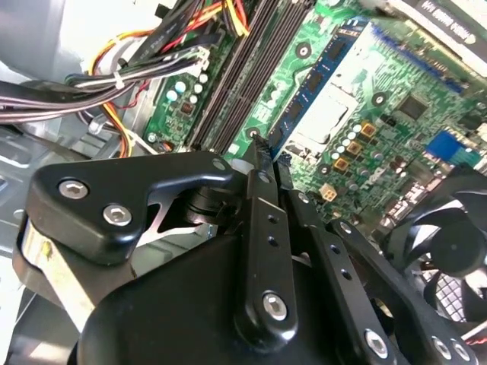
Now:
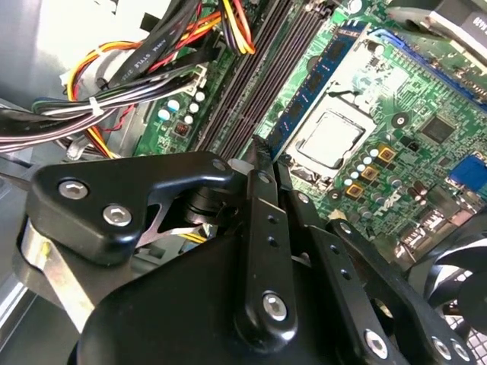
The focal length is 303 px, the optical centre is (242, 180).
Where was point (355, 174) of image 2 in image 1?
[341, 148]
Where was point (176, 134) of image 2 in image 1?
[183, 113]
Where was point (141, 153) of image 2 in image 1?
[151, 132]
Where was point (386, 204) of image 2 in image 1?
[371, 179]
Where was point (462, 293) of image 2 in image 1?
[434, 246]
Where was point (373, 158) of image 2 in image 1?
[356, 134]
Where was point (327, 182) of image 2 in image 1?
[317, 156]
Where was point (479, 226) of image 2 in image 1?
[448, 188]
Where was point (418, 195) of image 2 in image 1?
[399, 168]
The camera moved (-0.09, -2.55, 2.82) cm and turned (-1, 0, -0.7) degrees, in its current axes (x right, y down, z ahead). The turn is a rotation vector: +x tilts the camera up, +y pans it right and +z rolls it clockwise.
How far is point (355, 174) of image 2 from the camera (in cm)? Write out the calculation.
In image 1: (341, 148)
Lens distortion: small
With the camera's turn undone = (341, 148) rotated by (1, 0, 0.7) degrees = (342, 144)
Shift in y = 144 − 174 = -30 px
Pixels from centre = 144 − 180 = -36 px
Depth = (focal length × move down − pixels from centre × move ahead) / shift = (303 × (-2.55) − (-36) × 2.82) / (-30) = (-772.65 − (-101.52)) / (-30) = -671.13 / (-30) = 22.4 cm
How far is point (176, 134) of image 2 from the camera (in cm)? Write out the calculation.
In image 1: (183, 113)
Lens distortion: small
With the camera's turn undone = (183, 113) rotated by (1, 0, 0.7) degrees = (184, 107)
Shift in y = 107 − 134 = -27 px
Pixels from centre = 107 − 180 = -73 px
Depth = (focal length × move down − pixels from centre × move ahead) / shift = (303 × (-2.55) − (-73) × 2.82) / (-27) = (-772.65 − (-205.86)) / (-27) = -566.79 / (-27) = 21.0 cm
